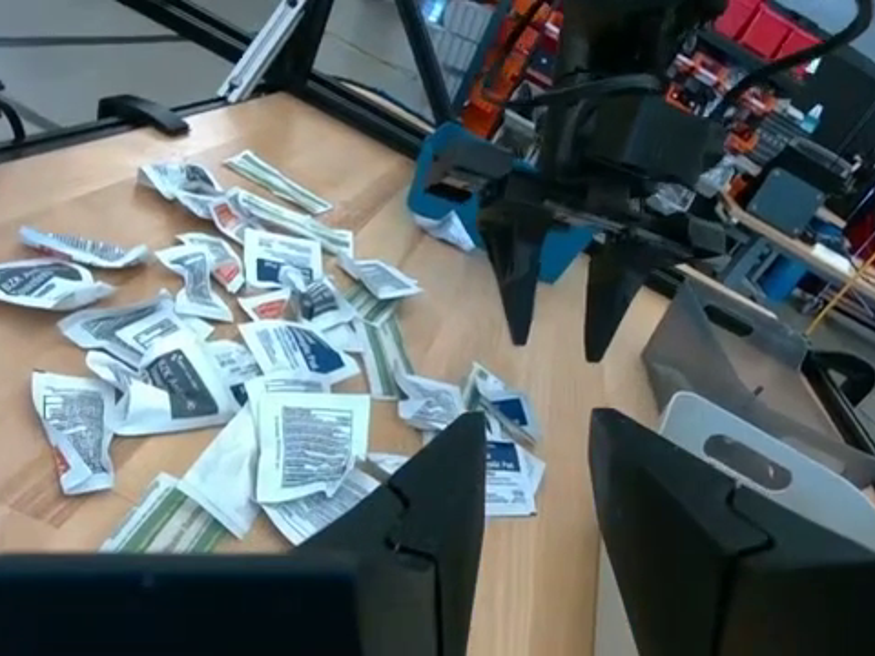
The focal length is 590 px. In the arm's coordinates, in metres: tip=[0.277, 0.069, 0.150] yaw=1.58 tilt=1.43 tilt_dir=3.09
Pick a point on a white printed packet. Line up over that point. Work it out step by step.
White printed packet: at (72, 399)
Going straight down, the gripper lands: below the image
Gap right in the image ≈ -0.135 m
Gap up in the image ≈ 0.113 m
Image right, in the arm's axes = (cos(yaw), sin(yaw)) = (cos(1.58), sin(1.58)) = (-0.009, 1.000)
Image up, in the arm's axes = (-sin(yaw), cos(yaw)) = (-1.000, -0.009)
Move = gap right × image right + gap up × image up = -0.135 × (-0.009, 1.000) + 0.113 × (-1.000, -0.009) = (-0.112, -0.136) m
Target = tip + move = (0.277, 0.069) + (-0.112, -0.136) = (0.165, -0.067) m
Distance to move = √((-0.112)² + (-0.136)²) = 0.176 m
Lined up to begin with (within 0.02 m)? 0.176 ≥ 0.02, so no
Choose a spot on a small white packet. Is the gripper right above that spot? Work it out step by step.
Small white packet: at (97, 254)
Going straight down, the gripper lands: below the image
Gap right in the image ≈ -0.178 m
Gap up in the image ≈ 0.211 m
Image right, in the arm's axes = (cos(yaw), sin(yaw)) = (cos(1.58), sin(1.58)) = (-0.009, 1.000)
Image up, in the arm's axes = (-sin(yaw), cos(yaw)) = (-1.000, -0.009)
Move = gap right × image right + gap up × image up = -0.178 × (-0.009, 1.000) + 0.211 × (-1.000, -0.009) = (-0.209, -0.180) m
Target = tip + move = (0.277, 0.069) + (-0.209, -0.180) = (0.068, -0.111) m
Distance to move = √((-0.209)² + (-0.180)²) = 0.276 m
Lined up (within 0.02 m)? 0.276 ≥ 0.02, so no
